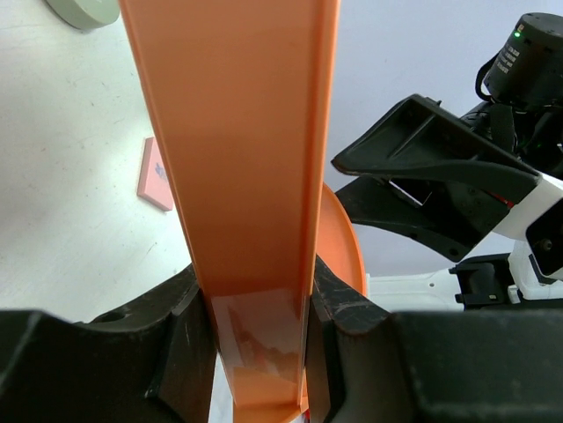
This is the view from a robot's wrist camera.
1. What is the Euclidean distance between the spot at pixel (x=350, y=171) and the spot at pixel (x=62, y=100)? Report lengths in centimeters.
About 25.8 cm
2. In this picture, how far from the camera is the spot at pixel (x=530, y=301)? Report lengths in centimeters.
About 44.1 cm
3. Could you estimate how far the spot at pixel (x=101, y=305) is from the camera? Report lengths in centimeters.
About 31.0 cm
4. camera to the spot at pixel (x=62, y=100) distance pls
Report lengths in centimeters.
About 29.8 cm
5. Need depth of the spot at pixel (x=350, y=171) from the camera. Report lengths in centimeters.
About 21.2 cm
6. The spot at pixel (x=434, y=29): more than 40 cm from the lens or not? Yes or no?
Yes
